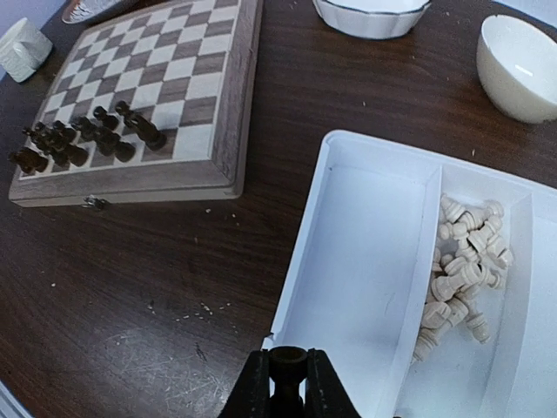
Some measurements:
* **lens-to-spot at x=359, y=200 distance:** 21.3 centimeters
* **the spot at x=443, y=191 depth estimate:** 20.1 centimeters
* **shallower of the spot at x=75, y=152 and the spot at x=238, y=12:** The spot at x=75, y=152
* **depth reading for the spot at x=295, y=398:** 7.9 centimeters
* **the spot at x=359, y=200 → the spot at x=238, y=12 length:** 24.6 centimeters
